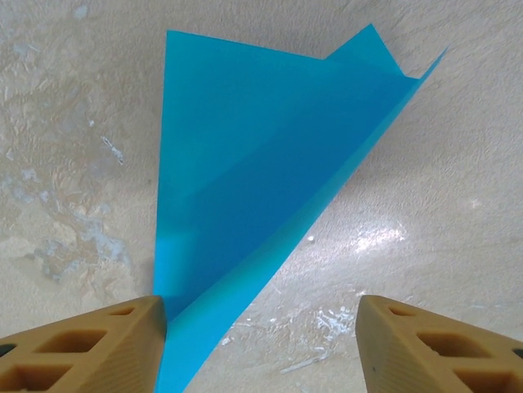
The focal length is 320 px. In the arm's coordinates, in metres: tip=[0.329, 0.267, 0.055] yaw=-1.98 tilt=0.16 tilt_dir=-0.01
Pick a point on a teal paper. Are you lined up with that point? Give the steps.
Teal paper: pixel (267, 128)
Where the gripper would land: (268, 247)
Error right in the picture ≈ -0.001 m
Error up in the picture ≈ 0.047 m
Picture right, in the arm's axes = (cos(yaw), sin(yaw)) = (cos(-1.98), sin(-1.98)) = (-0.398, -0.917)
Picture up, in the arm's axes = (-sin(yaw), cos(yaw)) = (0.917, -0.398)
Move = error right × picture right + error up × picture up = -0.001 × (-0.398, -0.917) + 0.047 × (0.917, -0.398) = (0.043, -0.018) m
Goal = tip + move = (0.329, 0.267) + (0.043, -0.018) = (0.372, 0.249) m
Length of the move = √(0.043² + (-0.018)²) = 0.047 m
Lined up (within 0.02 m)? 0.047 ≥ 0.02, so no
